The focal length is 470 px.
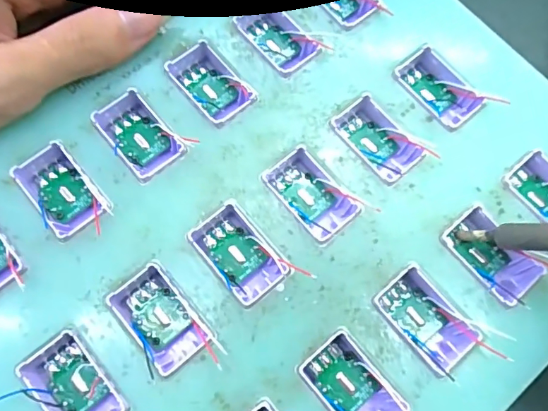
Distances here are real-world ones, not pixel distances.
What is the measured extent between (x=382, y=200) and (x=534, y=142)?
61 mm

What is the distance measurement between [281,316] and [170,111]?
81 mm

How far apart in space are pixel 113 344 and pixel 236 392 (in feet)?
0.13

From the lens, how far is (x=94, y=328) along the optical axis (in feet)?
0.47

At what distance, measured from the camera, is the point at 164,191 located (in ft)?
0.52

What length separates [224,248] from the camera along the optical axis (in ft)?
0.53

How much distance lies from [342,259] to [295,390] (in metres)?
0.04

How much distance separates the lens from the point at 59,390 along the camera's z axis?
0.481 feet

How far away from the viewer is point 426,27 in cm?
18.2

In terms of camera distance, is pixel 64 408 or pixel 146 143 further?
pixel 146 143

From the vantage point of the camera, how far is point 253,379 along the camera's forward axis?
0.14 metres

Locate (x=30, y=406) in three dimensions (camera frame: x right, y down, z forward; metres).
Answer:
(-0.070, 0.058, 0.135)

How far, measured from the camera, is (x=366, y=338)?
0.15 m

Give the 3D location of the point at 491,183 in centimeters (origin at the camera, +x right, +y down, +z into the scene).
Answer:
(7.6, -0.8, 16.5)

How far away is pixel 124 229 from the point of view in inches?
6.09

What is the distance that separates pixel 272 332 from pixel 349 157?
0.216 feet

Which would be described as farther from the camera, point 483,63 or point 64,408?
point 483,63

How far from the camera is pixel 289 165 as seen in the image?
172mm

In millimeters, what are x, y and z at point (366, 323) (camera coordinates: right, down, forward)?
(29, 38, 149)

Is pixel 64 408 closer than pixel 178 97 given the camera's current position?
Yes

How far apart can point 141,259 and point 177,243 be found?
0.041ft
